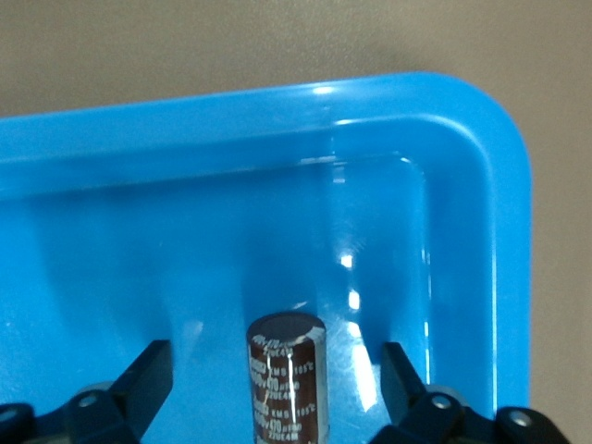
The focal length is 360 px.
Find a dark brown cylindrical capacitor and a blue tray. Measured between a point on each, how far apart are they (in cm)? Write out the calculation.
Dark brown cylindrical capacitor: at (287, 341), depth: about 12.5 cm
Blue tray: at (361, 203), depth: about 14.0 cm
Difference across the image: about 5.7 cm
Depth difference = 14.0 - 12.5 = 1.5 cm
Straight-line distance = sqrt(difference across the image^2 + depth difference^2) = sqrt(5.7^2 + 1.5^2) = 5.9 cm
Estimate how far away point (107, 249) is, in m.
0.14
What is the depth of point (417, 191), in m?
0.14
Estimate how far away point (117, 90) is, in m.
0.14
